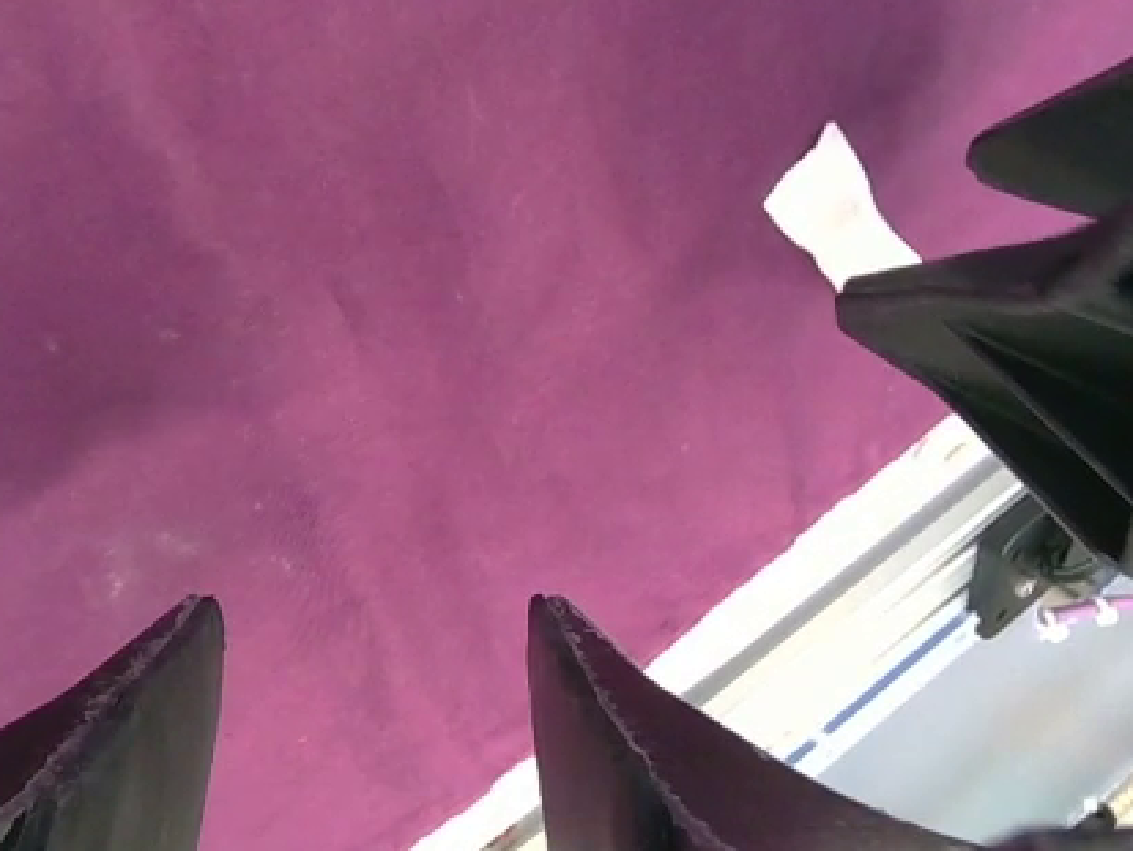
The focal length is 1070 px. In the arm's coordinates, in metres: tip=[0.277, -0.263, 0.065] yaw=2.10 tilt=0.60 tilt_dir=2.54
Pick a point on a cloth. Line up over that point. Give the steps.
Cloth: at (110, 190)
Spot straight below the gripper: (233, 433)
Error right in the picture ≈ -0.014 m
Error up in the picture ≈ 0.048 m
Picture right, in the arm's axes = (cos(yaw), sin(yaw)) = (cos(2.10), sin(2.10)) = (-0.505, 0.863)
Picture up, in the arm's axes = (-sin(yaw), cos(yaw)) = (-0.863, -0.505)
Move = error right · picture right + error up · picture up = -0.014 · (-0.505, 0.863) + 0.048 · (-0.863, -0.505) = (-0.034, -0.036) m
Target = tip + move = (0.277, -0.263) + (-0.034, -0.036) = (0.243, -0.299) m
Length of the move = √((-0.034)² + (-0.036)²) = 0.050 m
Lined up to begin with (within 0.02 m)? 0.050 ≥ 0.02, so no
